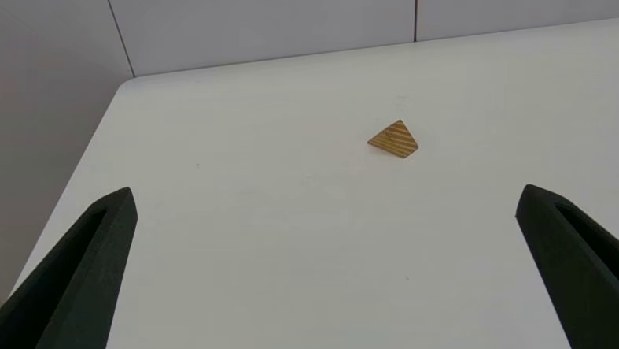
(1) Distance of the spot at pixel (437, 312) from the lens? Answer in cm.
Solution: The camera is 35 centimetres from the spot at pixel (437, 312).
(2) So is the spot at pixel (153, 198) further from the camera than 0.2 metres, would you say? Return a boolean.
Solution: True
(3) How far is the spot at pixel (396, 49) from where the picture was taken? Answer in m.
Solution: 0.72 metres from the camera.
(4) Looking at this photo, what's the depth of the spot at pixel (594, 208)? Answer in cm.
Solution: Roughly 42 centimetres from the viewpoint.
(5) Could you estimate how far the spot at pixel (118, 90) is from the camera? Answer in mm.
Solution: Close to 704 millimetres.
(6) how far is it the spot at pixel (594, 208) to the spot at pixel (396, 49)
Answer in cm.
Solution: They're about 38 centimetres apart.
